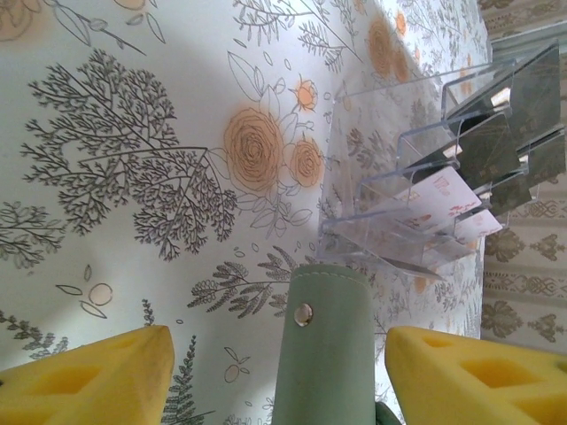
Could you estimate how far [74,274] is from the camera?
10.6 cm

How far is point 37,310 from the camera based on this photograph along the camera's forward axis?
98mm

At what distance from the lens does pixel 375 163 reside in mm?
267

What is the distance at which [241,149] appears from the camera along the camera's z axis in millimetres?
159

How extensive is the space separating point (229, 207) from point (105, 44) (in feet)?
0.247

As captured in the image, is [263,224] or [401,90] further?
[401,90]

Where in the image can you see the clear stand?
(372, 133)

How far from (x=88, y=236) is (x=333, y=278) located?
0.079 metres

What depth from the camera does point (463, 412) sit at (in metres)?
0.062

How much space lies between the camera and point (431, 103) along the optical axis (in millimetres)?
373

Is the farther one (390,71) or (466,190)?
(390,71)

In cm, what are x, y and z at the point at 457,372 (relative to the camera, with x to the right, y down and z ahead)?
(3.3, 3.1, 6.6)

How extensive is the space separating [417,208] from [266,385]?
133 mm

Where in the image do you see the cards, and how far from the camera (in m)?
(438, 199), 0.205 m

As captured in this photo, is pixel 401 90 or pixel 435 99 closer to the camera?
pixel 401 90

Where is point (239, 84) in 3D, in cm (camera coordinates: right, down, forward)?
(-2.1, -5.9, 15.7)

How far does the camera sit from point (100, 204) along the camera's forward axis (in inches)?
4.38

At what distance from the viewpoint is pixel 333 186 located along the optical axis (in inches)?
8.71

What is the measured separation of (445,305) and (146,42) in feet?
1.415
